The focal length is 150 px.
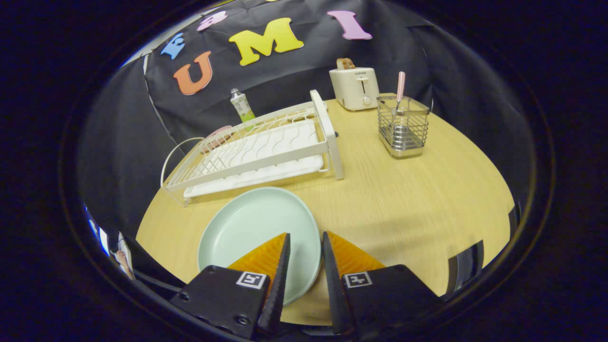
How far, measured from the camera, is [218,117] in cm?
75.4

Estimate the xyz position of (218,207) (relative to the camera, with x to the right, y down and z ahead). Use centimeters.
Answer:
(-18.6, 7.9, 27.0)

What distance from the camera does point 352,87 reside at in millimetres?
384

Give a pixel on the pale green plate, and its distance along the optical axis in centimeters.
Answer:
[258, 232], 19.8 centimeters

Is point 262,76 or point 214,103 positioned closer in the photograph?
point 262,76

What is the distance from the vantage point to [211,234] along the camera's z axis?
20.0cm

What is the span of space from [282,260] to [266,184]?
0.673 ft

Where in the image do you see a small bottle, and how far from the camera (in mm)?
[242,106], 486 mm

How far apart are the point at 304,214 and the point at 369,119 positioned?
396 mm

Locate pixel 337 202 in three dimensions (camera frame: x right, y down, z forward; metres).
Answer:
(0.043, 0.046, 0.217)

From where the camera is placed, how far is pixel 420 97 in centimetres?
58.8

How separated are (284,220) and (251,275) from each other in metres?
0.135

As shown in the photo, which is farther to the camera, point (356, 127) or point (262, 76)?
point (262, 76)

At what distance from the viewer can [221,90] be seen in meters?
0.633

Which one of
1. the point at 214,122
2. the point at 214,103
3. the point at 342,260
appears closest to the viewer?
the point at 342,260

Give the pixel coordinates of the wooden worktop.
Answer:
(403,199)

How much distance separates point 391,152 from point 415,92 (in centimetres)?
73.2

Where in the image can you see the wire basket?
[403,125]

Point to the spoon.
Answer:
(400, 85)

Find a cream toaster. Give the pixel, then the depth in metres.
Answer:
[356, 88], 0.382 metres

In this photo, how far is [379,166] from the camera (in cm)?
25.6

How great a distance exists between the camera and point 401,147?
23.7 centimetres

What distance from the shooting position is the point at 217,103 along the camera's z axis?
2.262ft
